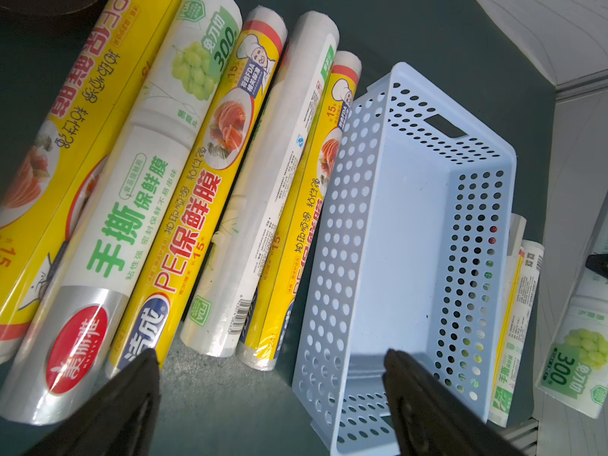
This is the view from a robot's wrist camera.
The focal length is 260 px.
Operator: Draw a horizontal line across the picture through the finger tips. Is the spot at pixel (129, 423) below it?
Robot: Yes.
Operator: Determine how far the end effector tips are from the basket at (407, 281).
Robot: 0.33 metres in a straight line.
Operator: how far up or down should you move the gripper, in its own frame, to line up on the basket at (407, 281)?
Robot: Go 0.15 metres down.
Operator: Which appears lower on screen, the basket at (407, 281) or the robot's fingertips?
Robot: The robot's fingertips are lower in the photo.
